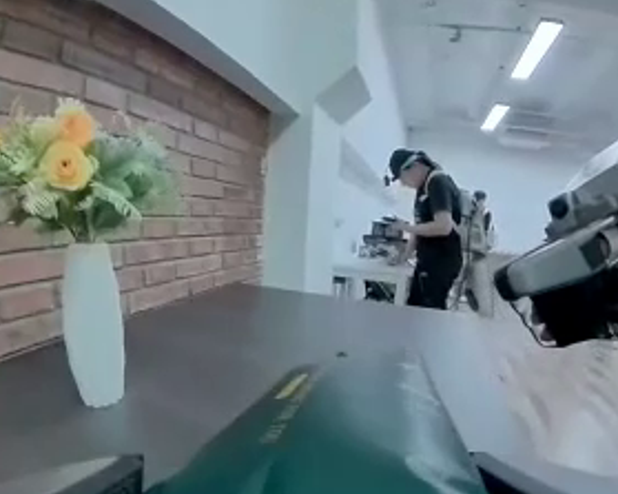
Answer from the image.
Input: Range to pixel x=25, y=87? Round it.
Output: Roughly 46 centimeters.
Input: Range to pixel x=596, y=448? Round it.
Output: Roughly 127 centimeters.
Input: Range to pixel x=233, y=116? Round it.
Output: Roughly 109 centimeters.
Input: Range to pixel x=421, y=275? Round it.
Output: Roughly 203 centimeters.
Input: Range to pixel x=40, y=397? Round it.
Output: Roughly 34 centimeters.
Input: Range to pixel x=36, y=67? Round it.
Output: Roughly 47 centimeters.
